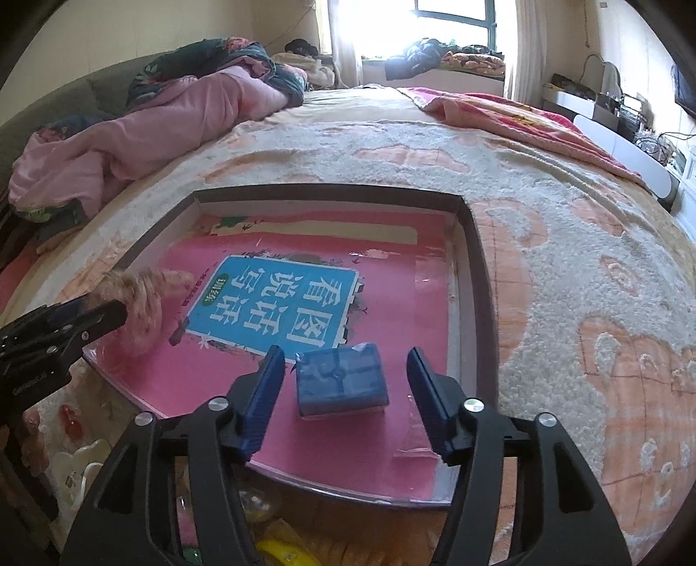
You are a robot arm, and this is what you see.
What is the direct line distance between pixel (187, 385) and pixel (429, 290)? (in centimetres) They're about 17.8 cm apart.
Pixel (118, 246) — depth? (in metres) It's roughly 0.289 m from the lens.
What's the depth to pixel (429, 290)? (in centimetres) It's roughly 18.4 cm from the lens.
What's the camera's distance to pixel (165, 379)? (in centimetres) 14.5 cm from the camera.
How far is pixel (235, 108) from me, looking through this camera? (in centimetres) The camera is 63.1 cm from pixel (235, 108).
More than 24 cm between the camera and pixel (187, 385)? no
